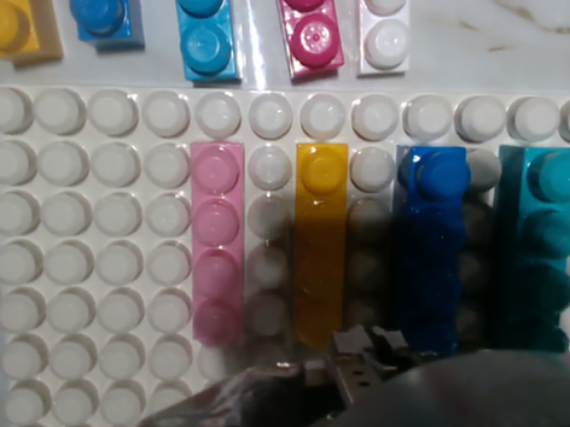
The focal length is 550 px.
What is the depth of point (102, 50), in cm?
35.8
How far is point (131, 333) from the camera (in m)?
0.37
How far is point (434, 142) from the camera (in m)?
0.34
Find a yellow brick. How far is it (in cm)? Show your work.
Position in the image: (320, 186)
Edge pixels: (316, 348), (322, 145)
Size in pixels = √((322 - 316)² + (348 - 145)²) = 203 px
Actual size ≈ 12.7 cm
Distance = focal length · actual size / size in pixels = 550 · 12.7 / 203 = 34.4 cm
